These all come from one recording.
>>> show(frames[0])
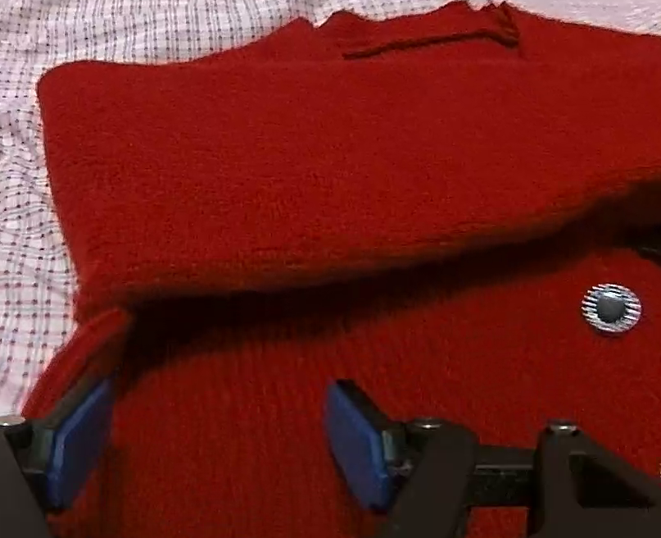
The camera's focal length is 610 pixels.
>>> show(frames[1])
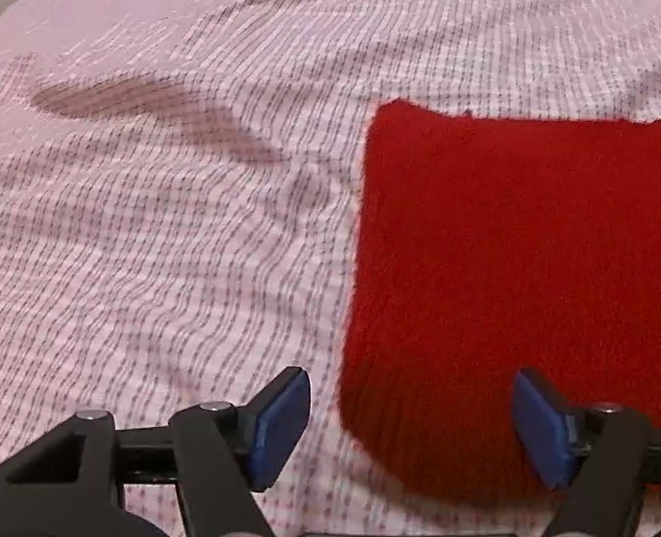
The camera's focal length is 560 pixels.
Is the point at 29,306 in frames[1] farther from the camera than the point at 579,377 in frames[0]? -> yes
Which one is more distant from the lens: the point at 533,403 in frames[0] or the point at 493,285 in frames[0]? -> the point at 493,285 in frames[0]
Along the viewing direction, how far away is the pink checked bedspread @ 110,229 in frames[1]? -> around 31.4 cm
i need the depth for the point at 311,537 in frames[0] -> around 16.8 cm
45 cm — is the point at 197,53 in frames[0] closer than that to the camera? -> yes
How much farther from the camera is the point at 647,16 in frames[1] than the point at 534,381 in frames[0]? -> 23.8 cm
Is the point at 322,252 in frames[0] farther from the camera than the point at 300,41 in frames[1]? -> no
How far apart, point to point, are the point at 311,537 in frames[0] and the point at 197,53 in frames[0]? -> around 29.3 cm
